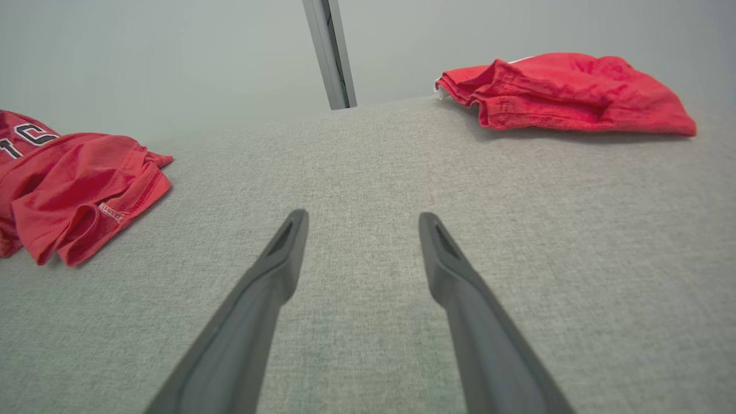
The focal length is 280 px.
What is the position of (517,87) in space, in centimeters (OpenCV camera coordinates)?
(11.4, -8.7, 21.1)

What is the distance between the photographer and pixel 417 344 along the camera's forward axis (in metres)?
0.12

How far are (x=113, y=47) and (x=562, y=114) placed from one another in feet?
2.75

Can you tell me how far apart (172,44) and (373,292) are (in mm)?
708

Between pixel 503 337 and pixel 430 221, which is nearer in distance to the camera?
pixel 503 337

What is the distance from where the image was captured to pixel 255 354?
61 mm

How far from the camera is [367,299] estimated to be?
14.3cm

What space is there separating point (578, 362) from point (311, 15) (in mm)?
638

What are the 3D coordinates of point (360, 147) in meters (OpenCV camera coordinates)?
(-0.005, -0.051, 0.258)

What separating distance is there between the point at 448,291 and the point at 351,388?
0.228ft

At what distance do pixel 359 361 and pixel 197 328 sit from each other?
0.293ft

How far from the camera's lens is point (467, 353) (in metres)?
0.07

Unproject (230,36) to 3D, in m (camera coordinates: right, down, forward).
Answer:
(-0.278, -0.338, 0.563)

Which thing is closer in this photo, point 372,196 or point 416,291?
point 416,291

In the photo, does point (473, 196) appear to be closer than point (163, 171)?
Yes

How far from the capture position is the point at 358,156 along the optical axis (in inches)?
9.70

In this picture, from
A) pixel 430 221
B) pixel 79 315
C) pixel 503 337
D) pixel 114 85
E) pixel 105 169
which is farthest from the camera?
pixel 114 85

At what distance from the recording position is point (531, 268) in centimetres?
14.2

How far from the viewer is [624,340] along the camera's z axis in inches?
4.34

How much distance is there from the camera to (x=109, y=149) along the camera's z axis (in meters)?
0.25

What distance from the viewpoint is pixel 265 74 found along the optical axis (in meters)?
0.61

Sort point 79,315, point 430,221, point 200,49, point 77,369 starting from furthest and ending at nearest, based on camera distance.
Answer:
point 200,49 > point 79,315 > point 77,369 > point 430,221

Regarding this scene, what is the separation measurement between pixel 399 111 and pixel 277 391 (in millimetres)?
286
